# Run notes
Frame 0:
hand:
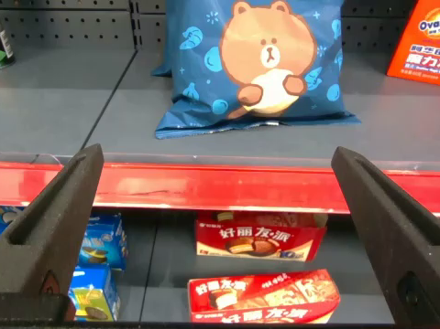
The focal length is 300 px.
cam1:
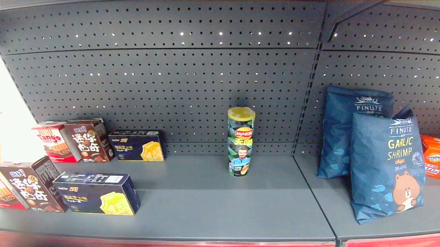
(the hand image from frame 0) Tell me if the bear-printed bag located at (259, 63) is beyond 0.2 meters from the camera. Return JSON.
{"estimate": true}
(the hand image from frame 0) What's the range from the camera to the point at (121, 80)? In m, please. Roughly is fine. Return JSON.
{"estimate_m": 0.39}
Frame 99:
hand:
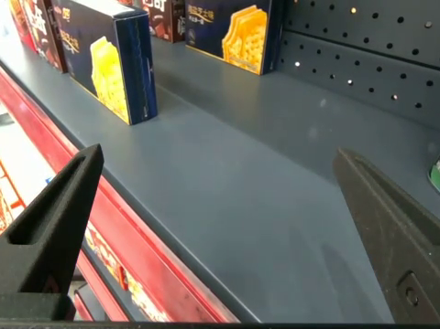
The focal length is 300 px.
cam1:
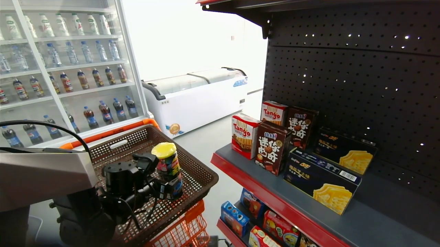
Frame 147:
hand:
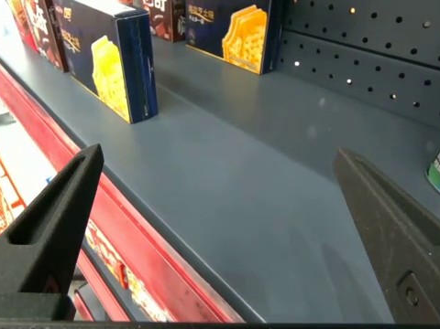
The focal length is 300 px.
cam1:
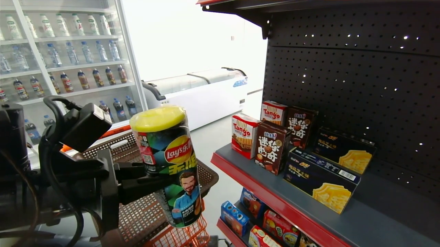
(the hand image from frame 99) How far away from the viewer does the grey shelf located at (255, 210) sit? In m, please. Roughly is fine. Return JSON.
{"estimate_m": 0.23}
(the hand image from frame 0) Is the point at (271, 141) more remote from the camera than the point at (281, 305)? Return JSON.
{"estimate": false}
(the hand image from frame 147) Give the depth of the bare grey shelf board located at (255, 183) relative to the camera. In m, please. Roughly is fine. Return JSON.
{"estimate_m": 0.26}
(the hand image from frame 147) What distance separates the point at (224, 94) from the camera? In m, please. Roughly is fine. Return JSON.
{"estimate_m": 0.38}
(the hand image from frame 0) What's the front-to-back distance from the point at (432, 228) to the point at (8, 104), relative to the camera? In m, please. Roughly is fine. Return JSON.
{"estimate_m": 0.24}
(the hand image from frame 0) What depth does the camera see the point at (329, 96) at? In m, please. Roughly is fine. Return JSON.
{"estimate_m": 0.31}
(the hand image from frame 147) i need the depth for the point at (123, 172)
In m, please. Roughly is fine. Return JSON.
{"estimate_m": 0.26}
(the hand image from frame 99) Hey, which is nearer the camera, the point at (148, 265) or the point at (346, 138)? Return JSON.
{"estimate": "point at (148, 265)"}
